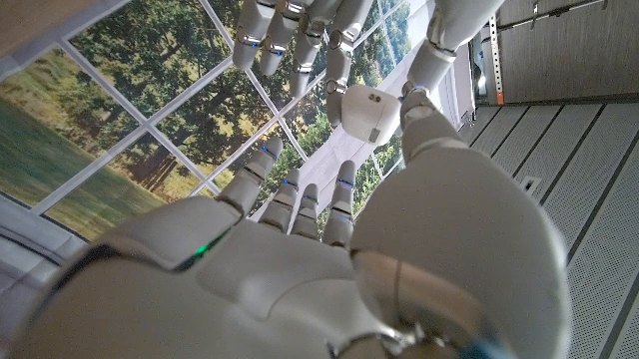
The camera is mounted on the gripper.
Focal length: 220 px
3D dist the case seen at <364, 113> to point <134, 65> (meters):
0.405
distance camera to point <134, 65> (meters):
0.351
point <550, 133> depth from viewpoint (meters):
1.550
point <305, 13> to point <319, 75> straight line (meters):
0.381
